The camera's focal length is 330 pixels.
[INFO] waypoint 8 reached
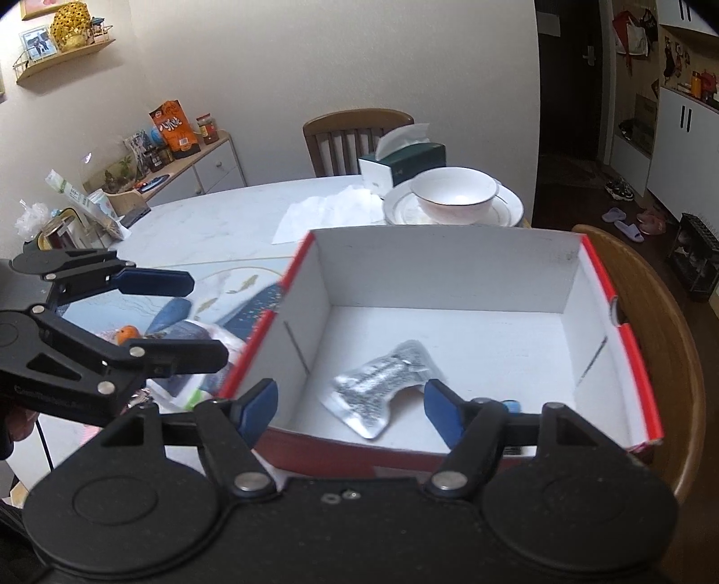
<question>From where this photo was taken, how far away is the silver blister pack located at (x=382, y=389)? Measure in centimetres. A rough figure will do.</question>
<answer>Around 30 centimetres.</answer>
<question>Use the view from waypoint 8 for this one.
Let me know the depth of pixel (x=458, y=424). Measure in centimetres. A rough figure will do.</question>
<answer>About 10 centimetres.</answer>
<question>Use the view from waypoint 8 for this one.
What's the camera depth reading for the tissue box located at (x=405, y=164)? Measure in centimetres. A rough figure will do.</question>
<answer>Roughly 54 centimetres.</answer>
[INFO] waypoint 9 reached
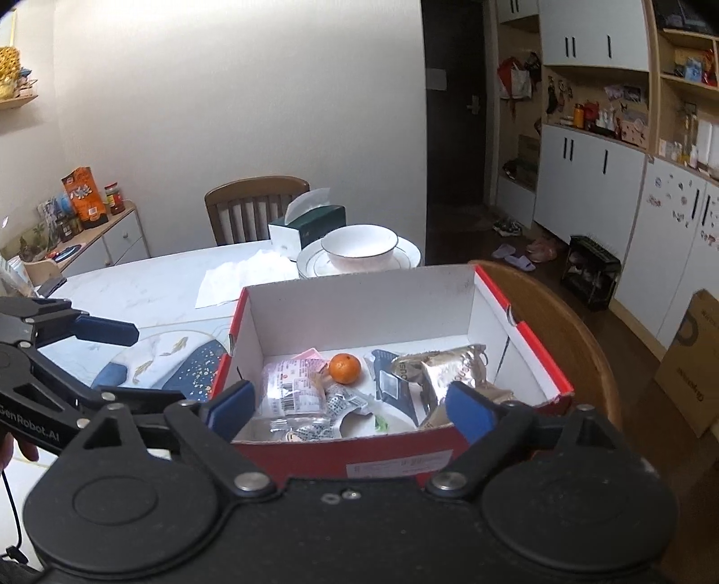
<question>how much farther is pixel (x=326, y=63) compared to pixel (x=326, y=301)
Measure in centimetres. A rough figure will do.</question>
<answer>Pixel (x=326, y=63) is 65 centimetres farther back.</answer>
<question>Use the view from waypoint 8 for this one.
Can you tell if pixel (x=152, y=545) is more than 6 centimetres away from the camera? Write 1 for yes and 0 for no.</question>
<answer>0</answer>
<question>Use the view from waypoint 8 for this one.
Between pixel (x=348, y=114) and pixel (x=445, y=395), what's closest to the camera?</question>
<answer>Closer: pixel (x=445, y=395)</answer>
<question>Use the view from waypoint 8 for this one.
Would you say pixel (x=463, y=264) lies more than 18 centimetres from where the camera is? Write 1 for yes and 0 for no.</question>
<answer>1</answer>
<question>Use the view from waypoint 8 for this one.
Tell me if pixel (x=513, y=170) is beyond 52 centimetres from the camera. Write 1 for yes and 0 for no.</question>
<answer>1</answer>
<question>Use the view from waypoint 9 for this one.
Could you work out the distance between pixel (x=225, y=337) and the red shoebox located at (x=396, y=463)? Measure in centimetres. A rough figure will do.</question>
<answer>I get 34 centimetres.</answer>
